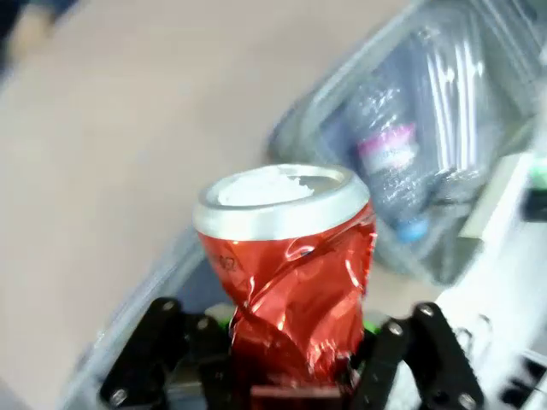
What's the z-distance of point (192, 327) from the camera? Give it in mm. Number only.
104
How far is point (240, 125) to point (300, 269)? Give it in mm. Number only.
252
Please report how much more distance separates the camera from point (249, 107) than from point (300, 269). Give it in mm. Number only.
225
